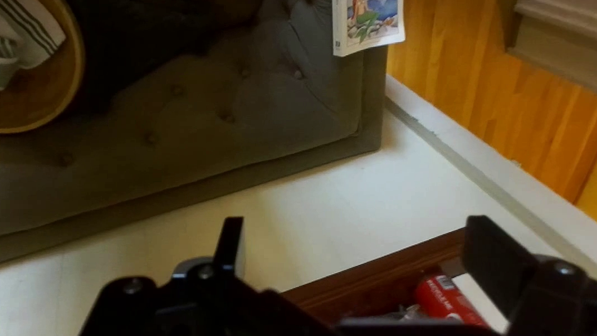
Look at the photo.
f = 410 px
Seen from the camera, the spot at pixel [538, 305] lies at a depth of 9.5 cm.
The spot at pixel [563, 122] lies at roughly 240.6 cm from the camera.
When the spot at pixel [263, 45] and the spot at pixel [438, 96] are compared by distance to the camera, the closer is the spot at pixel [263, 45].
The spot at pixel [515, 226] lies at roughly 79.3 cm from the camera.
